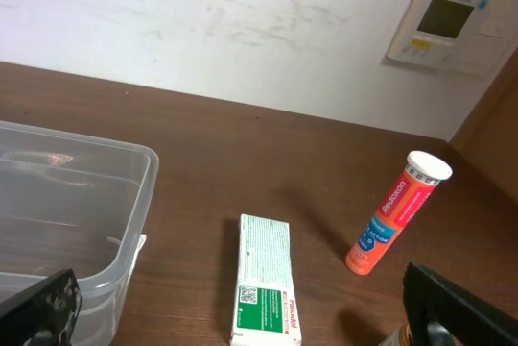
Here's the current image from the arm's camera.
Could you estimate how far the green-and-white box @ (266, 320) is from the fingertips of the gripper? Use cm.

15.6 centimetres.

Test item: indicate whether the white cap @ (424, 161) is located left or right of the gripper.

Right.

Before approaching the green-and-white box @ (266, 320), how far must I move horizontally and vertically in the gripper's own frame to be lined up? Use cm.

Right: 2.7 centimetres / down: 12.3 centimetres.

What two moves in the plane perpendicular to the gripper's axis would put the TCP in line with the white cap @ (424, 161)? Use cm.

Right: 15.8 centimetres / down: 2.6 centimetres.

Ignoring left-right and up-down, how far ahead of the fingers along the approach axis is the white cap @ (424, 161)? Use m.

0.162 metres.

